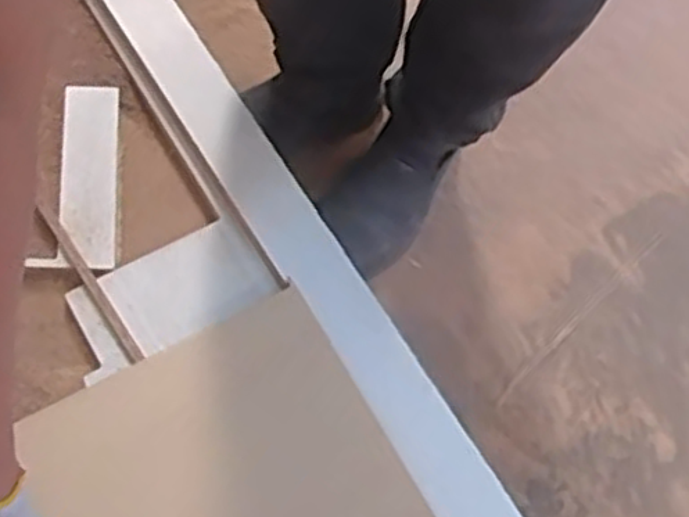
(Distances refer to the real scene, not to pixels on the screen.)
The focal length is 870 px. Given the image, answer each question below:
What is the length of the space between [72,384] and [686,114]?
2.607 feet

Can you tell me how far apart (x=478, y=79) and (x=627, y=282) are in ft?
1.265

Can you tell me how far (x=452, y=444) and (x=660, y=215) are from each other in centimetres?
46.1

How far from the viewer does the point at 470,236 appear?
101.2 cm

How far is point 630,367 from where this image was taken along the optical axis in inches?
40.15

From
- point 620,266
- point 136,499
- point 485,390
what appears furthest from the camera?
point 620,266

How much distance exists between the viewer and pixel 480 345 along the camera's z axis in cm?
97.4

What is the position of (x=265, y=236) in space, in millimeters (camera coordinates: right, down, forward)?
(-74, -20, 784)

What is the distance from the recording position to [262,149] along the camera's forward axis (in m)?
0.809

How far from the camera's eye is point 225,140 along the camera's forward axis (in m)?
0.804

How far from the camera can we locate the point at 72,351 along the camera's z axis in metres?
0.723

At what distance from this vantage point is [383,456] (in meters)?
0.746

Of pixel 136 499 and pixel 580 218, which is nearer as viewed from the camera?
pixel 136 499

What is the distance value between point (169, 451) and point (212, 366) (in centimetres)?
8.1

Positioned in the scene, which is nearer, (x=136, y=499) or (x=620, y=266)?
(x=136, y=499)

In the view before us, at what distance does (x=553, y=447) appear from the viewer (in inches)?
37.62

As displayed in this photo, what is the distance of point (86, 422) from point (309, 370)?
19.2 centimetres

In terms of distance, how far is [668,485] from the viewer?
972mm

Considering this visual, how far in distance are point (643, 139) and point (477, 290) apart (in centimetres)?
27.9

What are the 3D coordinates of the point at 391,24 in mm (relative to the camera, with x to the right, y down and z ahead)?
(39, -223, 865)

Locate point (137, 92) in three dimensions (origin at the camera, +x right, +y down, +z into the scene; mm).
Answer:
(-200, -160, 819)

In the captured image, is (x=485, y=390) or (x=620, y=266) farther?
(x=620, y=266)

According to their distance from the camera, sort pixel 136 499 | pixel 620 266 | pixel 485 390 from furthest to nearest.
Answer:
pixel 620 266
pixel 485 390
pixel 136 499
